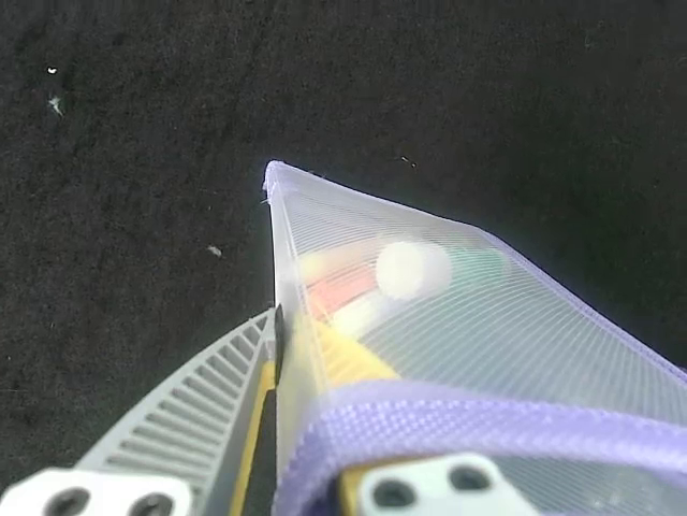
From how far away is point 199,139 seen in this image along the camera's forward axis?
26.4cm

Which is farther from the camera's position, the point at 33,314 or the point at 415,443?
the point at 33,314

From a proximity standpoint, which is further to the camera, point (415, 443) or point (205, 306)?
point (205, 306)

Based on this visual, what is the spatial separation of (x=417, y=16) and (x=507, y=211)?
0.397 feet

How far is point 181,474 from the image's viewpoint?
0.257 feet

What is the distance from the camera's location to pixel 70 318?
26.3cm

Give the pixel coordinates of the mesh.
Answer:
(451, 332)

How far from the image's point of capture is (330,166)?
0.895 feet

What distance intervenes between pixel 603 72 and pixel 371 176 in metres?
0.151

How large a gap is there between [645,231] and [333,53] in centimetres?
21.3

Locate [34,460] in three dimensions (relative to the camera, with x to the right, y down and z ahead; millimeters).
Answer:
(-161, 113, 265)

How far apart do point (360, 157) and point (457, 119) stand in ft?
0.198

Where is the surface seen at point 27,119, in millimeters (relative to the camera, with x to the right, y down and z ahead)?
(-158, -68, 255)

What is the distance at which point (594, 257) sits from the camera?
29.3 cm

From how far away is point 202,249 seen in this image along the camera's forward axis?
26.7 centimetres

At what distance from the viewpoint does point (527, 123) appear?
11.17 inches

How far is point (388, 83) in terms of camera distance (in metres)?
0.274
